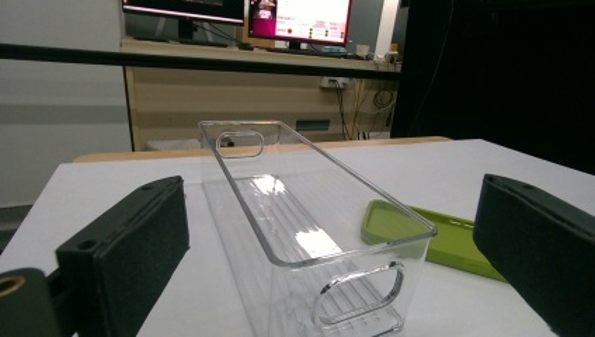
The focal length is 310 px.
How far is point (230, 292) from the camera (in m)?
0.217
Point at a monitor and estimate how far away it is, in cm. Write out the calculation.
Pixel: (296, 21)
Edges: (249, 24), (348, 24)
Span in the image = 348 - 249 = 99 px
Actual span ≈ 62.0 cm
Distance = focal length · actual span / span in the image = 310 · 62.0 / 99 = 194.1 cm
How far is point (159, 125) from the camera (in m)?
1.409
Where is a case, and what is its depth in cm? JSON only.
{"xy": [324, 284], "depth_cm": 14.8}
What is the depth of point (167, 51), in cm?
127.4
